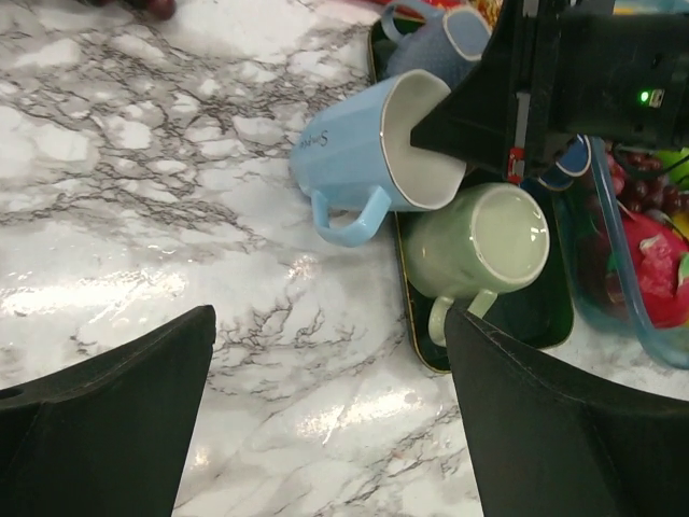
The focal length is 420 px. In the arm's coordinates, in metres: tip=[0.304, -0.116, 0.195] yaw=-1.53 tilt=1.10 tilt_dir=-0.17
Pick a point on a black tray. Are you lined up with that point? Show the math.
Black tray: at (536, 315)
Going straight down, the gripper lands at: (248, 329)
Offset right in the picture ≈ 0.279 m
Offset up in the picture ≈ 0.015 m
Picture right, in the arm's axes = (cos(yaw), sin(yaw)) = (cos(-1.53), sin(-1.53)) = (0.041, -0.999)
Picture up, in the arm's axes = (-sin(yaw), cos(yaw)) = (0.999, 0.041)
Move = offset right × picture right + offset up × picture up = 0.279 × (0.041, -0.999) + 0.015 × (0.999, 0.041) = (0.026, -0.278) m
Target = tip + move = (0.304, -0.116) + (0.026, -0.278) = (0.330, -0.394) m
Distance to move = √(0.026² + (-0.278)²) = 0.279 m
Lined up (within 0.02 m)? 0.279 ≥ 0.02, so no
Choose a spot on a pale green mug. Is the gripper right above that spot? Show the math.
Pale green mug: at (479, 248)
Going straight down, the gripper lands at: (248, 329)
Offset right in the picture ≈ 0.139 m
Offset up in the picture ≈ 0.053 m
Picture right, in the arm's axes = (cos(yaw), sin(yaw)) = (cos(-1.53), sin(-1.53)) = (0.041, -0.999)
Picture up, in the arm's axes = (-sin(yaw), cos(yaw)) = (0.999, 0.041)
Move = offset right × picture right + offset up × picture up = 0.139 × (0.041, -0.999) + 0.053 × (0.999, 0.041) = (0.059, -0.137) m
Target = tip + move = (0.304, -0.116) + (0.059, -0.137) = (0.363, -0.253) m
Distance to move = √(0.059² + (-0.137)²) = 0.149 m
Lined up (within 0.02 m)? 0.149 ≥ 0.02, so no
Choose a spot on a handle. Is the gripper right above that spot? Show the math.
Handle: at (357, 232)
Going straight down, the gripper lands at: (248, 329)
Offset right in the picture ≈ 0.043 m
Offset up in the picture ≈ 0.052 m
Picture right, in the arm's axes = (cos(yaw), sin(yaw)) = (cos(-1.53), sin(-1.53)) = (0.041, -0.999)
Picture up, in the arm's axes = (-sin(yaw), cos(yaw)) = (0.999, 0.041)
Move = offset right × picture right + offset up × picture up = 0.043 × (0.041, -0.999) + 0.052 × (0.999, 0.041) = (0.054, -0.041) m
Target = tip + move = (0.304, -0.116) + (0.054, -0.041) = (0.358, -0.157) m
Distance to move = √(0.054² + (-0.041)²) = 0.068 m
Lined up (within 0.02 m)? 0.068 ≥ 0.02, so no
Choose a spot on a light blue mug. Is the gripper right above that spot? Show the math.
Light blue mug: at (355, 161)
Going straight down, the gripper lands at: (248, 329)
Offset right in the picture ≈ 0.044 m
Offset up in the picture ≈ 0.098 m
Picture right, in the arm's axes = (cos(yaw), sin(yaw)) = (cos(-1.53), sin(-1.53)) = (0.041, -0.999)
Picture up, in the arm's axes = (-sin(yaw), cos(yaw)) = (0.999, 0.041)
Move = offset right × picture right + offset up × picture up = 0.044 × (0.041, -0.999) + 0.098 × (0.999, 0.041) = (0.100, -0.040) m
Target = tip + move = (0.304, -0.116) + (0.100, -0.040) = (0.404, -0.156) m
Distance to move = √(0.100² + (-0.040)²) = 0.108 m
Lined up (within 0.02 m)? 0.108 ≥ 0.02, so no
